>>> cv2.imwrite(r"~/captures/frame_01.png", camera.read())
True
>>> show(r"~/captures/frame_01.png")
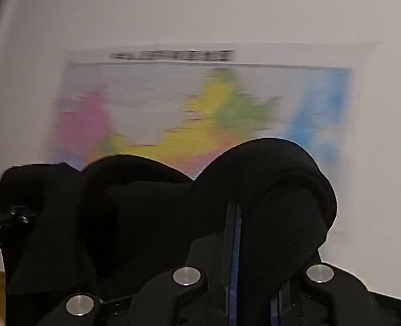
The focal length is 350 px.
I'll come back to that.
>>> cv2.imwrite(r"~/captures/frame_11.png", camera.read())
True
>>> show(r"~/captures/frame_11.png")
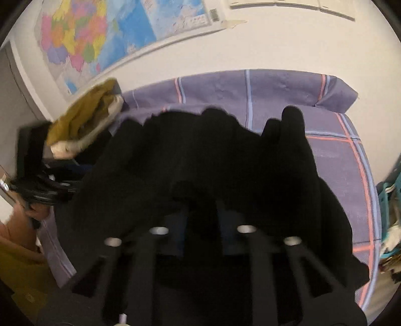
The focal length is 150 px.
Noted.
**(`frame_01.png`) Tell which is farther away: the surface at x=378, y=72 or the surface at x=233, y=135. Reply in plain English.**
The surface at x=233, y=135 is farther.

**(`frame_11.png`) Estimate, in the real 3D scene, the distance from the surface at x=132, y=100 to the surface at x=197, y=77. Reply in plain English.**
22.9 centimetres

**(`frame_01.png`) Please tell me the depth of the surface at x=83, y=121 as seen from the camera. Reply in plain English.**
Approximately 97.4 centimetres.

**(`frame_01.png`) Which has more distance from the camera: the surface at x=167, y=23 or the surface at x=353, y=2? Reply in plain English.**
The surface at x=167, y=23 is the farther one.

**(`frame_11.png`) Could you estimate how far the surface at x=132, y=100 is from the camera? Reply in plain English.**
41.6 centimetres or so.

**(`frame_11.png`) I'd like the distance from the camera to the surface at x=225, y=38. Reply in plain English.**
That's 22.0 centimetres.

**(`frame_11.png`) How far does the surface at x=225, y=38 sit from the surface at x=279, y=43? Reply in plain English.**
10.3 centimetres or so.

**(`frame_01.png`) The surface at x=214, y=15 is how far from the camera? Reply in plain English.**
About 74.8 centimetres.

